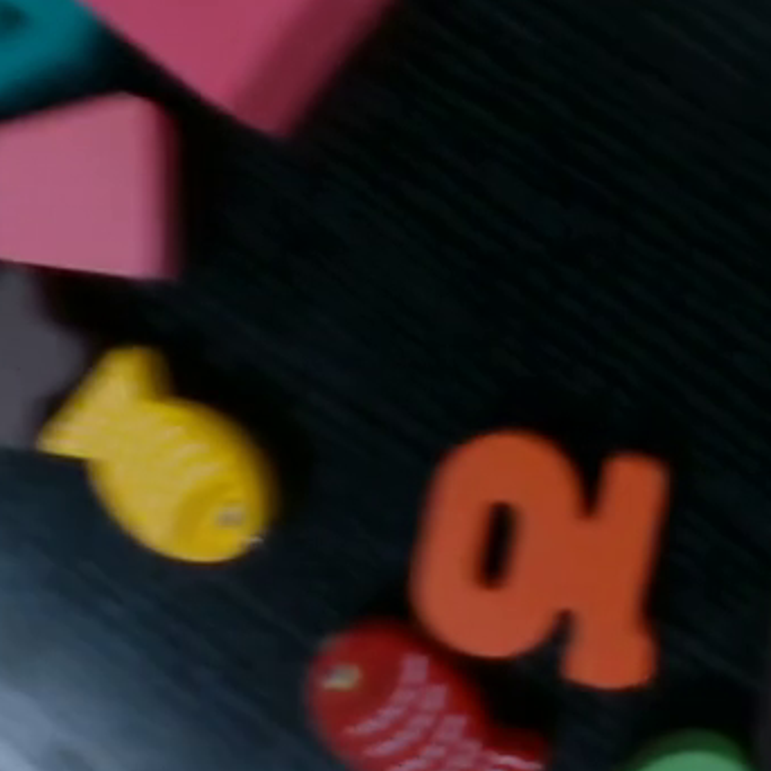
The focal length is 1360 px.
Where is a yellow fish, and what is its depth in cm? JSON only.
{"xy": [161, 458], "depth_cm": 26.3}
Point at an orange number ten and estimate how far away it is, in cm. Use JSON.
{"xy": [546, 555], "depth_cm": 24.9}
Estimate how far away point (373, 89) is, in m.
0.26
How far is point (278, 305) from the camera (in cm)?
26.9
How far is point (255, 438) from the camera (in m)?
0.27
